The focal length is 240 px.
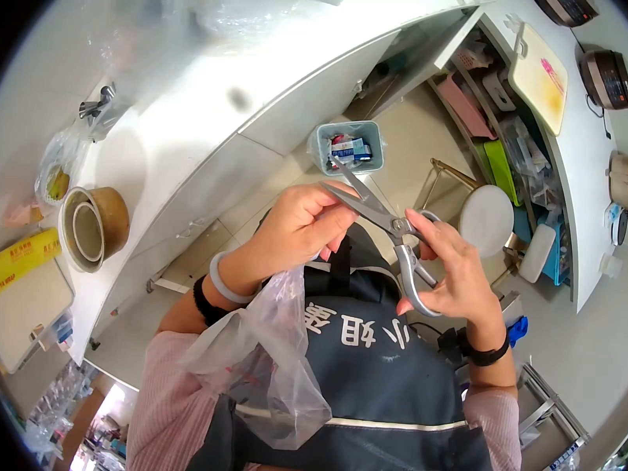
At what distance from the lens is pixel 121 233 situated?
0.393 metres

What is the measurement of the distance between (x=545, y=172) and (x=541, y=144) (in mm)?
205

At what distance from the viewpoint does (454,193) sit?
4.376 feet

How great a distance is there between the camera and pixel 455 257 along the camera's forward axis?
0.211 metres

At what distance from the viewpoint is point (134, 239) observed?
16.11 inches

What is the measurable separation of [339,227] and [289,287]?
0.078 m

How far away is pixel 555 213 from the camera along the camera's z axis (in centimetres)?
66.5

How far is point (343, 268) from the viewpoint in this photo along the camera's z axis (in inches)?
14.54

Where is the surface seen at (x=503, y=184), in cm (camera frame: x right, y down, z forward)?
(103.0, -29.3, 100.6)

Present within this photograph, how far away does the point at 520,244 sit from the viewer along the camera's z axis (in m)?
0.920

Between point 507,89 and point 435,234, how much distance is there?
95.6 centimetres

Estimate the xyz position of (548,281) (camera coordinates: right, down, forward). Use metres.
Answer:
(1.478, 0.287, 0.964)

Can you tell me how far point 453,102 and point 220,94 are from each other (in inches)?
44.66

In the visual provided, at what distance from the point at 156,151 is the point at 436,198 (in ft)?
4.713

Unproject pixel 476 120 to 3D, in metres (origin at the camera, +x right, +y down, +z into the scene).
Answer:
(0.781, -0.578, 0.889)

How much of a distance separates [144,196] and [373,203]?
1.394 feet

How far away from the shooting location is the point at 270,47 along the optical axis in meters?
0.312

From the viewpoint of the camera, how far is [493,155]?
99.2 centimetres
